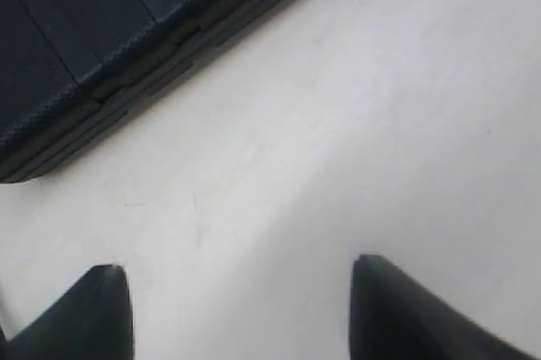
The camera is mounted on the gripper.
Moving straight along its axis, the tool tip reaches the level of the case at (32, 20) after 5 inches.
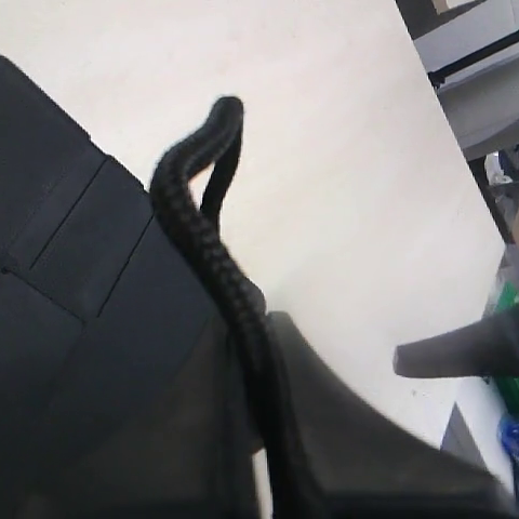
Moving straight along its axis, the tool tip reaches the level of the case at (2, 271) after 4 inches.
